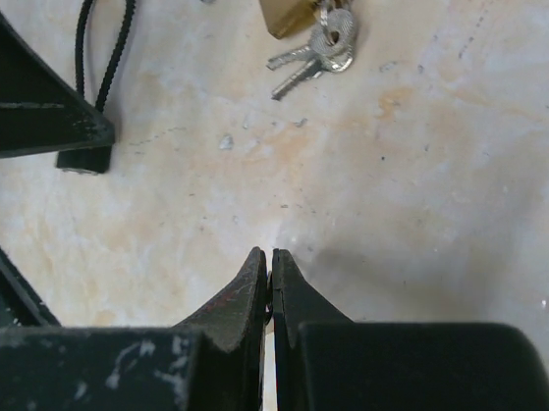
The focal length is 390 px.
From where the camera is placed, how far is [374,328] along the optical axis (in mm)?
35

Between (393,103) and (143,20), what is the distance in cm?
17.4

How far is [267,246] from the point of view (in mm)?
176

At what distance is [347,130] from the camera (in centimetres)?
15.8

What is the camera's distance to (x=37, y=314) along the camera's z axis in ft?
0.970

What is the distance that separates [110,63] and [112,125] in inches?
1.56

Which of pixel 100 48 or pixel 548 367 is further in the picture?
pixel 100 48

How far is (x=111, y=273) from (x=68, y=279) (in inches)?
1.98

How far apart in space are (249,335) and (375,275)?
0.088 metres

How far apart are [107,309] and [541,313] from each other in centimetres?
22.6

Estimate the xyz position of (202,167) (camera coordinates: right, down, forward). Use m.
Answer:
(-0.037, -0.020, 0.202)

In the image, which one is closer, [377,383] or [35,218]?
[377,383]

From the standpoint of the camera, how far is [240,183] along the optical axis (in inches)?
7.37

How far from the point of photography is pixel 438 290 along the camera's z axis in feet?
0.439

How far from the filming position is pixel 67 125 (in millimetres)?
212

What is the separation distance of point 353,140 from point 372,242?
0.137 feet

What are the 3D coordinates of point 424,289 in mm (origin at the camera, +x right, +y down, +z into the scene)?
(54, 30, 137)

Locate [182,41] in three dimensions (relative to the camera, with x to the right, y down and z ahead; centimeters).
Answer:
(-5.2, -9.3, 21.8)

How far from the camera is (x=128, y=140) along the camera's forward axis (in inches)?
9.42

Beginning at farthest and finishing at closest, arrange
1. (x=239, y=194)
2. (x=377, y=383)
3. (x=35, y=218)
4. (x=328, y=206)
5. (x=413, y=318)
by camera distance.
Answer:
(x=35, y=218) → (x=239, y=194) → (x=328, y=206) → (x=413, y=318) → (x=377, y=383)

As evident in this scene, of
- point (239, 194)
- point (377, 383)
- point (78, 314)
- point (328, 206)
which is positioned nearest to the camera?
point (377, 383)

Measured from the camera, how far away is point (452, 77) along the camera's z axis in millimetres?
136
